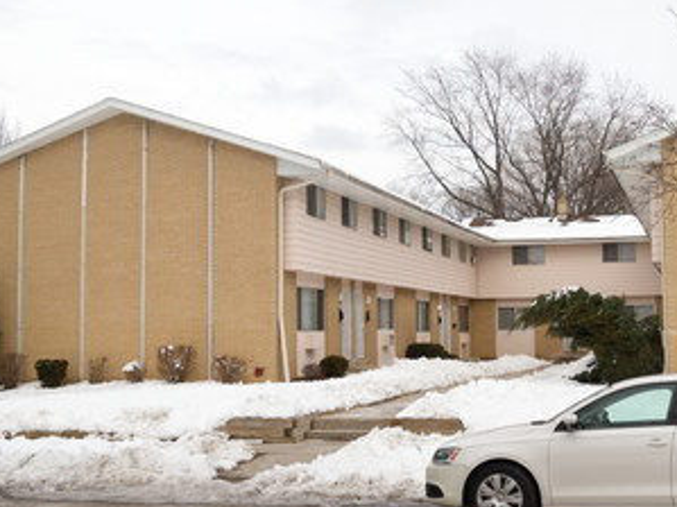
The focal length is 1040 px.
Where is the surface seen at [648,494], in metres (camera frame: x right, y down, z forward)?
(2.82, 2.20, 9.24)

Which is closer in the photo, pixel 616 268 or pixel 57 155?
pixel 57 155

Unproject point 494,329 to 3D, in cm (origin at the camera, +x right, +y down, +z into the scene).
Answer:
(669, 325, 4398)

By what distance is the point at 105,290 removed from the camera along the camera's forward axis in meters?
26.6

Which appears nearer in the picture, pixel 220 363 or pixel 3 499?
pixel 3 499

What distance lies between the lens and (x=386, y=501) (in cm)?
1207

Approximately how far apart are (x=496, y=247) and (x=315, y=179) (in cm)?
2015

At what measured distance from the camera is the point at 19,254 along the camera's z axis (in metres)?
27.8

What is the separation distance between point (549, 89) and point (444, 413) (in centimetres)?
4258

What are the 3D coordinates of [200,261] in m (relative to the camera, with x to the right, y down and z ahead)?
(-3.31, 0.19, 25.61)

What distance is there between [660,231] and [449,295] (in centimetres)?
1677

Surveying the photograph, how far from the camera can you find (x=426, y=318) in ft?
124

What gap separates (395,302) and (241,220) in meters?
10.1

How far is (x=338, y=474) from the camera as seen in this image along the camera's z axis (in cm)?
1298

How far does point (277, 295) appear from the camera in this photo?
24.7 metres

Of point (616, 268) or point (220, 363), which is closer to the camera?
point (220, 363)

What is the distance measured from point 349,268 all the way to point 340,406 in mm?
9158

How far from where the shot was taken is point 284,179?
82.8 ft

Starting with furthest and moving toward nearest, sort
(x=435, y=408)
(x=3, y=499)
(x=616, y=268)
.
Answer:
(x=616, y=268) > (x=435, y=408) > (x=3, y=499)

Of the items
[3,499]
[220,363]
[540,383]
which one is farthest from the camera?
[220,363]

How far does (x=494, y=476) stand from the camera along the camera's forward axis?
32.7ft

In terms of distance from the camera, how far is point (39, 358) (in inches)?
1071

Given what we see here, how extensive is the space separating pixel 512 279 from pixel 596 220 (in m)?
4.48
